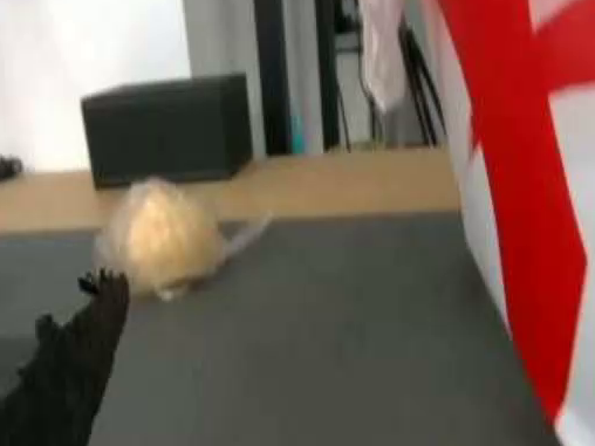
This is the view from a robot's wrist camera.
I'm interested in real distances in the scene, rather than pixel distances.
As the crow flies, the point at <33, 121> to the point at <316, 182> is 526 millimeters.
When the point at <455, 392> and the point at <561, 100> are compared by camera distance, the farther is the point at <455, 392>.
Between the point at <397, 402> and the point at <250, 48>, the lens is nearest to the point at <397, 402>.
The z-distance from the camera to the point at <316, 182> is 722 millimeters.
Seen from the camera, the point at <33, 121> lies at a depth of 966 millimeters.
The estimated distance from the point at <239, 35> to the point at <561, 100> is 901 millimeters.
